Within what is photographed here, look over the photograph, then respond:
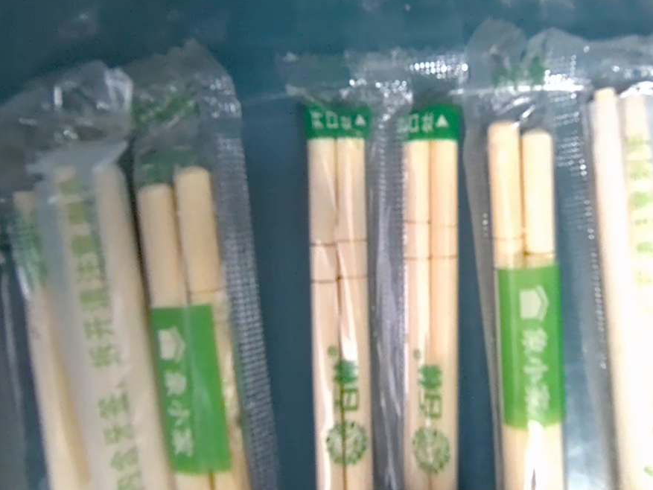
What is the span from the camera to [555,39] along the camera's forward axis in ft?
0.251

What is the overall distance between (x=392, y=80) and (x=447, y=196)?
0.021 meters

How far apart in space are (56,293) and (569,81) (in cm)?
8.8

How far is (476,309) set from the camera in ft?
0.276

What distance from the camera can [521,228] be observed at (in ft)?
0.262

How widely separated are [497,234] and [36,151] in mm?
75

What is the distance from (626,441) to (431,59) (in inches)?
2.74

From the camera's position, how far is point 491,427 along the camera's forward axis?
0.085 metres

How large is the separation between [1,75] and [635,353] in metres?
0.109

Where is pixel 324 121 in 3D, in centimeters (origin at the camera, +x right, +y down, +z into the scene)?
(0.0, -1.9, 8.4)

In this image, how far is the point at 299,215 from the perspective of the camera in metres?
0.088

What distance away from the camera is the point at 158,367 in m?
0.090

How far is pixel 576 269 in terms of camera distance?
8.1 centimetres

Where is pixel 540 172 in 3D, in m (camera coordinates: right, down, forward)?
(0.036, -0.011, 0.078)

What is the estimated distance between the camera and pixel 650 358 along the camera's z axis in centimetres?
7.7

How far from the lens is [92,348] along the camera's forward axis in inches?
3.50

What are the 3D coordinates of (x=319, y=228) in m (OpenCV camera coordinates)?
(0.000, -0.002, 0.085)

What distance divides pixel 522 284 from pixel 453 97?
0.032m
